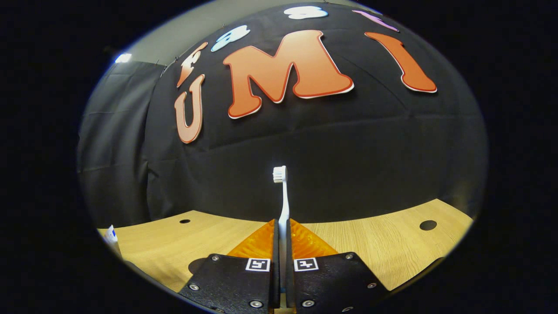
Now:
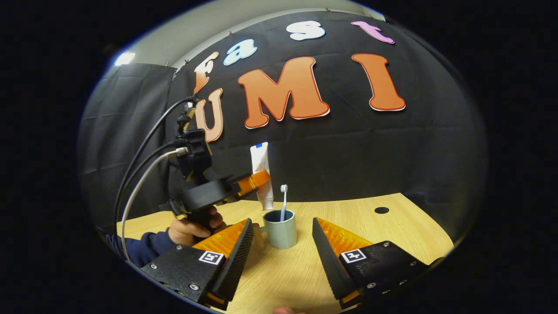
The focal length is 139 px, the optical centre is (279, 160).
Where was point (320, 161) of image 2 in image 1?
[344, 163]
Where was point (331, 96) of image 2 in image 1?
[351, 68]
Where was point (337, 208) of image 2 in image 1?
[367, 228]
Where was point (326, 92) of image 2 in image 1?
[343, 63]
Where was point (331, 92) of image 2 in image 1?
[350, 64]
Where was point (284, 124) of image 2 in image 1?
[285, 108]
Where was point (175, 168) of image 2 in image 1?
[154, 176]
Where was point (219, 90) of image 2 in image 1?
[201, 76]
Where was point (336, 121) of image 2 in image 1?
[363, 101]
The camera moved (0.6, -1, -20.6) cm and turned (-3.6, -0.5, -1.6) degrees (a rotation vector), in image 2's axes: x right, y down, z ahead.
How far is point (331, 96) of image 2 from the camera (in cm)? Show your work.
In image 1: (351, 68)
Lens distortion: too large to triangulate
Estimated depth ≈ 42.5 cm
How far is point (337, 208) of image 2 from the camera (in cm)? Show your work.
In image 1: (367, 228)
Lens distortion: too large to triangulate
Estimated depth ≈ 47.7 cm
